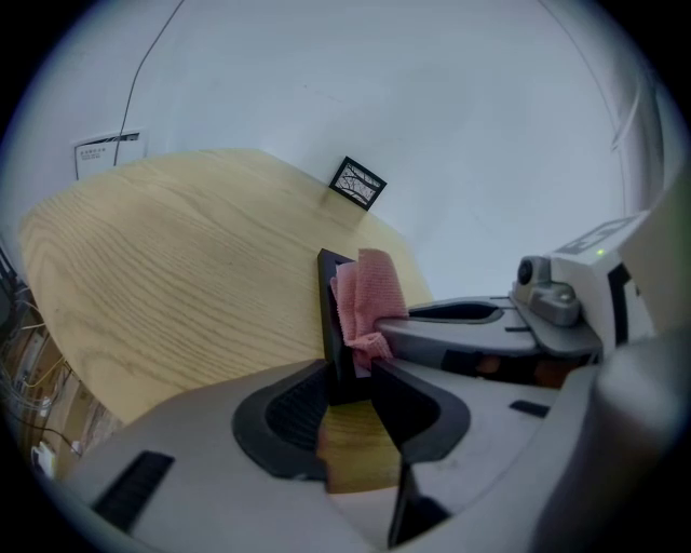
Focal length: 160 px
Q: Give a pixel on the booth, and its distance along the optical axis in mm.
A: not in frame
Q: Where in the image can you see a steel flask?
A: not in the image
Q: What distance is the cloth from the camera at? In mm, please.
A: 121 mm
